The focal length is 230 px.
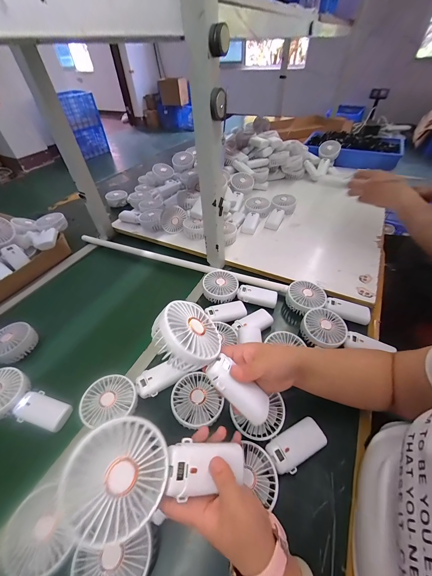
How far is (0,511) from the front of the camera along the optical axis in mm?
482

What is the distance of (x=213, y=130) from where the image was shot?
41.3cm

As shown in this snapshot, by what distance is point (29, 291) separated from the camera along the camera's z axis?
664 mm

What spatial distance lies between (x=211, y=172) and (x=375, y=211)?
0.49 meters

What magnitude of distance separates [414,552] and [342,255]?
628 mm

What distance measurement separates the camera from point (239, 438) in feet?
0.97

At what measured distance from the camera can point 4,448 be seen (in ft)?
1.75

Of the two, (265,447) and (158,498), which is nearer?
(158,498)

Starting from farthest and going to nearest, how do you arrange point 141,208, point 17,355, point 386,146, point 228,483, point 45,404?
point 386,146 → point 141,208 → point 17,355 → point 45,404 → point 228,483

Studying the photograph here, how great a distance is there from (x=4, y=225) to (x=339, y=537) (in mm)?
980

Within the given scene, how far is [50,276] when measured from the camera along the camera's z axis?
70.4cm

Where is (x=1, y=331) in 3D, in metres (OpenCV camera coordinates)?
(-0.463, 0.095, 0.504)

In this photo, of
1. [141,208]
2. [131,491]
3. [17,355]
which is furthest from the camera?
[141,208]

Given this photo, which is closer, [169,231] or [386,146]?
[169,231]

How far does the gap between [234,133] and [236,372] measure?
3.742 feet

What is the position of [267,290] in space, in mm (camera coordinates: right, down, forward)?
(128, 6, 575)

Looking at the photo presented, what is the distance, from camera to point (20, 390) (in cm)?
43.7

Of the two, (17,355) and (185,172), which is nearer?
(17,355)

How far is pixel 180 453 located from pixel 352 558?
0.896 ft

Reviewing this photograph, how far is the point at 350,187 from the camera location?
0.67 meters

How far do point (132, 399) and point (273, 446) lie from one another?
0.789ft

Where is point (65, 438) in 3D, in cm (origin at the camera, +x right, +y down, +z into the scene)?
(-37.1, 37.1, 57.4)

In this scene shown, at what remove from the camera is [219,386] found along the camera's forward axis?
0.28 m
